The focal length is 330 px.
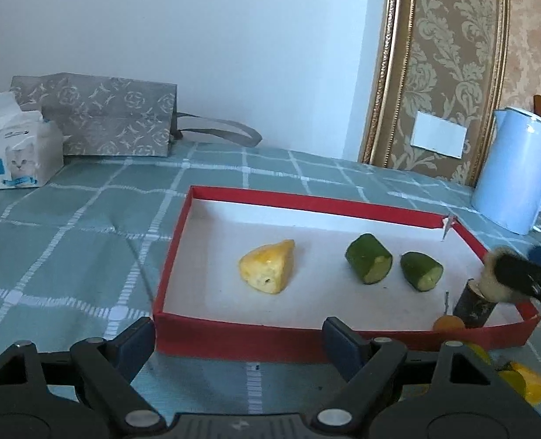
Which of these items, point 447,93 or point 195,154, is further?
point 447,93

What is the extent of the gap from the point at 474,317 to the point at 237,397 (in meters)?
0.201

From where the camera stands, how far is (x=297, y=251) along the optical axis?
296 mm

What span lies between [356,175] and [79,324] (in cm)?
51.4

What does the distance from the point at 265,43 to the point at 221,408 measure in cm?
75.1

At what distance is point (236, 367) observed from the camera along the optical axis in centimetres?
17.4

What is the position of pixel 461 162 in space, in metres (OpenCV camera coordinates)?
(0.529, -0.166, 0.786)

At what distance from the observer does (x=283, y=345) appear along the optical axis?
169 mm

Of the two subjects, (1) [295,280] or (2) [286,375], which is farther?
(1) [295,280]

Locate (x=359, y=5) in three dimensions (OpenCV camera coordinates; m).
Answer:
(0.233, -0.535, 0.671)

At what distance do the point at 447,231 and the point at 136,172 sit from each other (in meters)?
0.415

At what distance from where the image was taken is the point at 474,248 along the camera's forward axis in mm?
320

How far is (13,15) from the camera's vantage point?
534 mm

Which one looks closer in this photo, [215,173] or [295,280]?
[295,280]

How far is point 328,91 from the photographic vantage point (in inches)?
29.97

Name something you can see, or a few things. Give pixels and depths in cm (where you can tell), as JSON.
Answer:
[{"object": "blue kettle", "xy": [523, 172]}, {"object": "tissue box", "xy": [8, 158], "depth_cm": 30.4}, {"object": "red-rimmed white tray", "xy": [330, 205], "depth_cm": 34.5}, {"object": "grey patterned bag", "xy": [107, 117], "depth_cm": 44.0}]

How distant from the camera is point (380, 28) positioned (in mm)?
628

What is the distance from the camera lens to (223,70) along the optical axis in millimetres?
709
